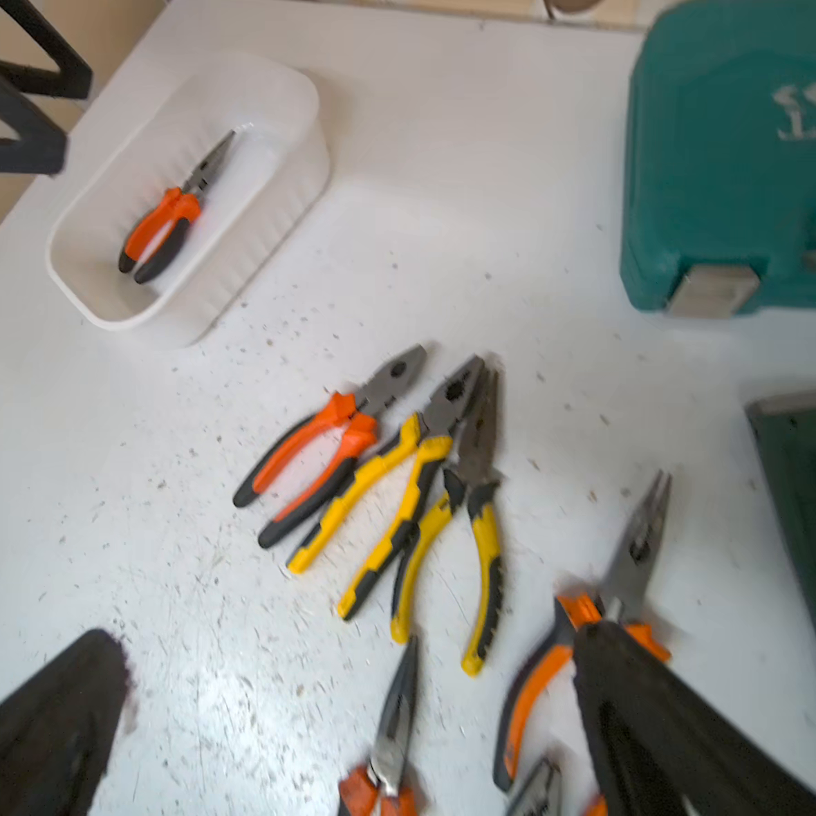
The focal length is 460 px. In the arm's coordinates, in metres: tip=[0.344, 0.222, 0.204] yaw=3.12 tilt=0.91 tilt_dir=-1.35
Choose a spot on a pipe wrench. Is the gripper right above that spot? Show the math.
Pipe wrench: pixel (809, 533)
Where the gripper would land: (440, 628)
Gap right in the picture: about 0.176 m
Gap up in the picture: about 0.041 m
Picture right, in the arm's axes = (cos(yaw), sin(yaw)) = (cos(3.12), sin(3.12)) = (-1.000, 0.022)
Picture up, in the arm's axes = (-sin(yaw), cos(yaw)) = (-0.022, -1.000)
Move = gap right * picture right + gap up * picture up = 0.176 * (-1.000, 0.022) + 0.041 * (-0.022, -1.000) = (-0.177, -0.037) m
Goal = tip + move = (0.344, 0.222) + (-0.177, -0.037) = (0.167, 0.185) m
Length of the move = sqrt((-0.177)^2 + (-0.037)^2) = 0.181 m
Lined up (within 0.02 m)? 0.181 >= 0.02, so no
